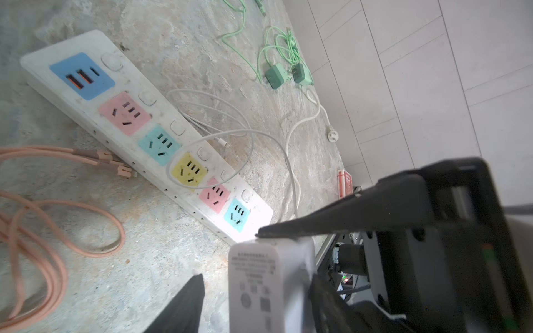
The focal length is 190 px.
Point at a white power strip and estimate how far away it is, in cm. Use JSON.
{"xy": [80, 72], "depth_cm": 17.4}
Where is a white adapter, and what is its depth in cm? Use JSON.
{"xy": [271, 266], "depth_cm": 7.8}
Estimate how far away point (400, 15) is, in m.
0.475
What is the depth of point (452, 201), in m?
0.083
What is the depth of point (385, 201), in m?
0.082
